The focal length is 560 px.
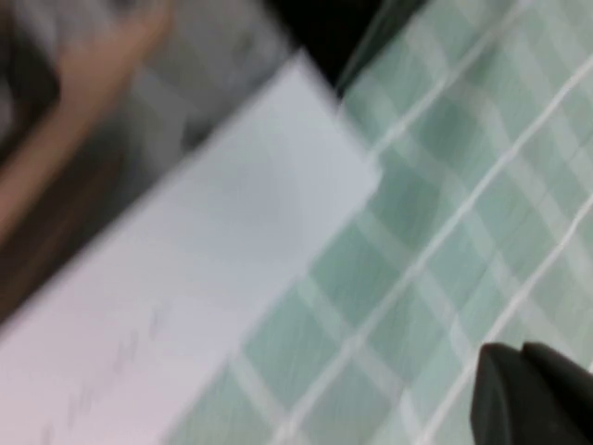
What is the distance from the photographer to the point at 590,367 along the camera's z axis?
307 millimetres

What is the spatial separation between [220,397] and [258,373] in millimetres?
19

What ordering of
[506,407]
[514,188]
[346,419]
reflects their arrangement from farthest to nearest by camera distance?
1. [514,188]
2. [346,419]
3. [506,407]

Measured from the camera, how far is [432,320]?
283mm

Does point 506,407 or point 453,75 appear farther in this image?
point 453,75

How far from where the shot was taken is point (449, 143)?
0.324 metres

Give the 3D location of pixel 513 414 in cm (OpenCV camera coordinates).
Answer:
(3.4, 2.8, 8.5)

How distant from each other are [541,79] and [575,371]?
0.313 m

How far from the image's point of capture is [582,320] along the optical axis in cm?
31.7

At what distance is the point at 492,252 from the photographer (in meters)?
0.311

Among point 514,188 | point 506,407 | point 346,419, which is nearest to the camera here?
point 506,407

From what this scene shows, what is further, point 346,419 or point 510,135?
point 510,135

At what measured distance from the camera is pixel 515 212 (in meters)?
0.326

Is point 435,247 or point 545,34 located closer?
point 435,247

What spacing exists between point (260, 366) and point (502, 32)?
0.877 ft

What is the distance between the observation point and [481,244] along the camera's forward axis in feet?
1.017

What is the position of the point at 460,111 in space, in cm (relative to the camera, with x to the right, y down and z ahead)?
(10.1, -7.0, 33.3)

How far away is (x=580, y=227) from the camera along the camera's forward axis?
33.9cm

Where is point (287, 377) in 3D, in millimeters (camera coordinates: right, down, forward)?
(-1, 66, 248)

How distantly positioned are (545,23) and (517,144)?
0.329 ft

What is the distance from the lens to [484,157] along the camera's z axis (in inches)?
12.99

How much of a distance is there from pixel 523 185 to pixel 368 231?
0.111 metres

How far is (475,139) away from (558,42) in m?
0.113
